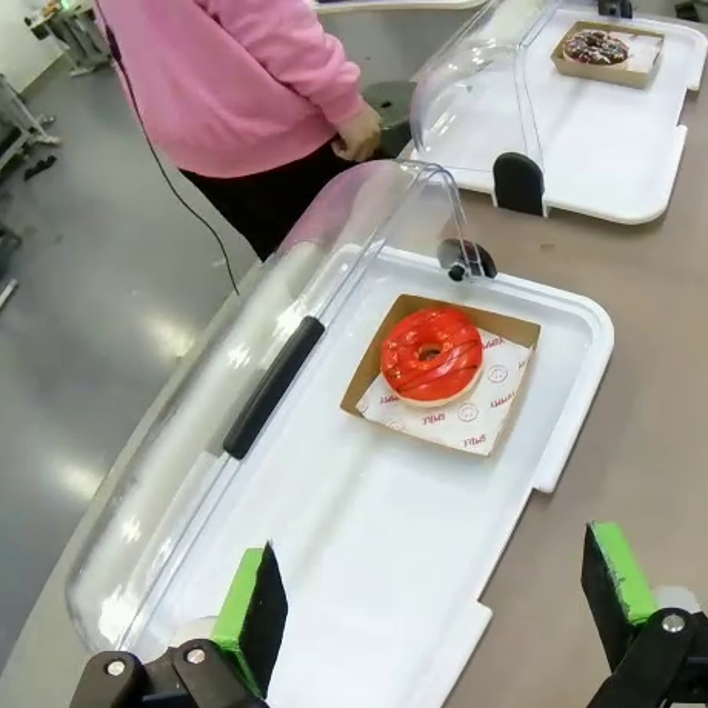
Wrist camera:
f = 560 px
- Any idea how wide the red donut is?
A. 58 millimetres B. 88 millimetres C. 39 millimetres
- B
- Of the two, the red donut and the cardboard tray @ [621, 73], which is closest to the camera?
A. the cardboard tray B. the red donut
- B
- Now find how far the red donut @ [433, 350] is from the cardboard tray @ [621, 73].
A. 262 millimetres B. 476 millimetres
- B
